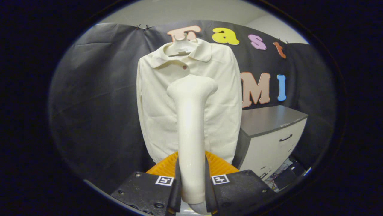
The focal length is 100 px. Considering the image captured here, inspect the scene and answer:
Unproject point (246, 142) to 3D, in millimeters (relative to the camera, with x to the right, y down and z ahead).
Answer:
(202, 136, 324)

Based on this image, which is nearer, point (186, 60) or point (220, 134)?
point (186, 60)

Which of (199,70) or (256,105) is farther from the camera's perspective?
(256,105)

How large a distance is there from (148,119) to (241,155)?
1.385 ft

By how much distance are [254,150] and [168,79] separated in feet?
1.497

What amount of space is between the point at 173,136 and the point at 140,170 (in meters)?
0.406

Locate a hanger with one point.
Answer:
(179, 48)

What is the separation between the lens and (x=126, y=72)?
1.396 ft

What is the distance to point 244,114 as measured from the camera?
1.652 ft

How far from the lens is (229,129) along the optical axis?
0.329 meters

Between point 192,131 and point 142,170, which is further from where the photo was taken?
point 142,170

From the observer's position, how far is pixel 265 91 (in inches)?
25.75

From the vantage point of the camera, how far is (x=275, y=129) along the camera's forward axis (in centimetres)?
29.8

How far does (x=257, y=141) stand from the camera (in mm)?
309

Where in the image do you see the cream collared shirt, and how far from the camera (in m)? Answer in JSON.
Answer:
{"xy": [155, 98], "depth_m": 0.329}

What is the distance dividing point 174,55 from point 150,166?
2.308 ft

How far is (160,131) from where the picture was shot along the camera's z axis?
349mm

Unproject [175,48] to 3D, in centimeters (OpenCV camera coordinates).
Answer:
(-7.3, -28.8, 30.4)

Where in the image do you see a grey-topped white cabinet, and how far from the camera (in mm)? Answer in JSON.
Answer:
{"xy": [269, 135], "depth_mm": 304}

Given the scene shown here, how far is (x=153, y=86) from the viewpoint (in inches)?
12.68

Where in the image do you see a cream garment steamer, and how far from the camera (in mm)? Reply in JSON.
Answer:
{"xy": [191, 126], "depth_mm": 108}
